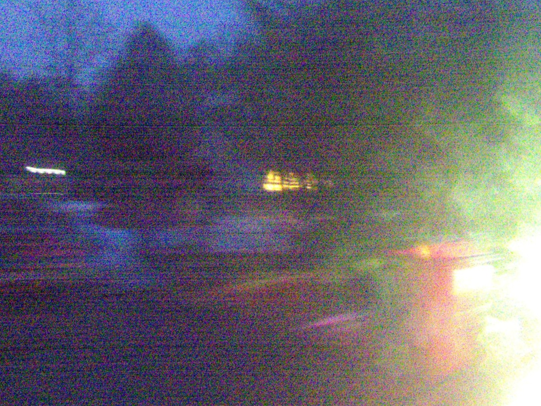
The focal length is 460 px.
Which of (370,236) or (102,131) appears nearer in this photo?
(370,236)

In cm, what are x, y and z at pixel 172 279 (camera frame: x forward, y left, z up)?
(664, 146, -109)

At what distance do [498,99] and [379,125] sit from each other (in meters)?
4.87

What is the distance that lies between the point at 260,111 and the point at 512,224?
395 inches

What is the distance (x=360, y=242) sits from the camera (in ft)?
26.7

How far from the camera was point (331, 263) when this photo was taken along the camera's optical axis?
26.4 feet

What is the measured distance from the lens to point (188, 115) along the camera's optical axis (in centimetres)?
999

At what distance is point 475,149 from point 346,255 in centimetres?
549

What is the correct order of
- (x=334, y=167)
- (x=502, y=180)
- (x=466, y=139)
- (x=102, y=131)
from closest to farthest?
1. (x=334, y=167)
2. (x=466, y=139)
3. (x=502, y=180)
4. (x=102, y=131)

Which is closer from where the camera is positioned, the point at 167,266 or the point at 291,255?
the point at 167,266

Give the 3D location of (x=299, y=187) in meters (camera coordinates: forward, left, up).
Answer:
(7.73, -0.46, 0.24)

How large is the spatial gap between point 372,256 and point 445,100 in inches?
191

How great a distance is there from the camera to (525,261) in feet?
35.8

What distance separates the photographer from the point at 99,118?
19.7m

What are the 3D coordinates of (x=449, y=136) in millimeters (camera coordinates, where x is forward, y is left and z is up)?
(11569, -4292, 1539)

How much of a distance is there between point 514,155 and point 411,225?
16.6 feet

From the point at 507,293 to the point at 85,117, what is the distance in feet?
59.0

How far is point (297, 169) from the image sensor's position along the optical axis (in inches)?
298

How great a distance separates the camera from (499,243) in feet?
43.1

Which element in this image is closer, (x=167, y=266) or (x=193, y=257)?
(x=167, y=266)

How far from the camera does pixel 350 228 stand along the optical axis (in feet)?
27.9

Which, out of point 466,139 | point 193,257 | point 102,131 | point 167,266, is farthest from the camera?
point 102,131

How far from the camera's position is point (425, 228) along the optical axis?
1120cm
